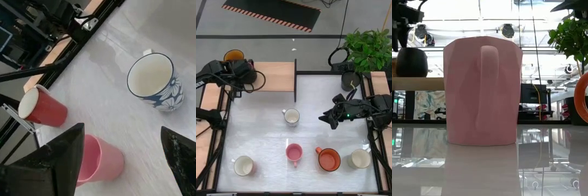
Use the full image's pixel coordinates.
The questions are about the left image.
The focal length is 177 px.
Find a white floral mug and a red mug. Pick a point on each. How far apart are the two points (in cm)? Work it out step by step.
White floral mug: at (154, 81), depth ~ 29.5 cm
Red mug: at (43, 106), depth ~ 48.1 cm
Offset in the image plane ~ 25.3 cm
Depth offset = 48.1 - 29.5 = 18.6 cm
Distance = sqrt(offset in the image plane**2 + depth offset**2) = sqrt(25.3**2 + 18.6**2) = 31.4 cm
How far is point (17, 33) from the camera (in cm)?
245.5
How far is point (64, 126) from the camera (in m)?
0.549
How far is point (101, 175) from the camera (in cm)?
31.8
